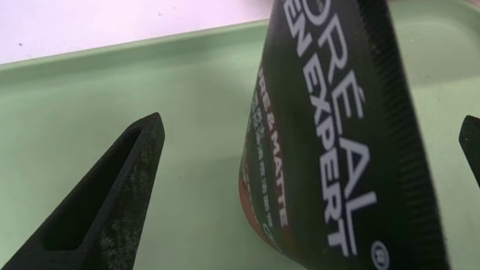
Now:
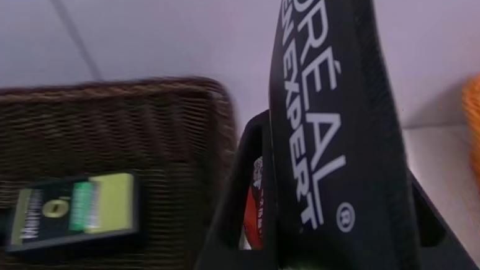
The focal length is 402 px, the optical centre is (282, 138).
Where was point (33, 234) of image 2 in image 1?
out of view
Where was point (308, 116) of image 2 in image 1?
on the gripper
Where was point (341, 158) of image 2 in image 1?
on the gripper
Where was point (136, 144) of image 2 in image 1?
out of view
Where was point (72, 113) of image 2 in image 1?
out of view
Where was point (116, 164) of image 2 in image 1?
out of view
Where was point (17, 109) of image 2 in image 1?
out of view
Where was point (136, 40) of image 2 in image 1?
out of view
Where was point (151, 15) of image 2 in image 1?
out of view
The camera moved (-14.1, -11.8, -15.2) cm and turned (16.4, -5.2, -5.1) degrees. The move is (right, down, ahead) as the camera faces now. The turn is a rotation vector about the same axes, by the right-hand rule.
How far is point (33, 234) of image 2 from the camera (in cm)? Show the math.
Same point in image 1: out of view, so can't triangulate
Estimated depth: about 32.2 cm
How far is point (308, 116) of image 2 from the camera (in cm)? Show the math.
Same point in image 1: it moves with the camera, so can't triangulate
Estimated depth: about 7.9 cm
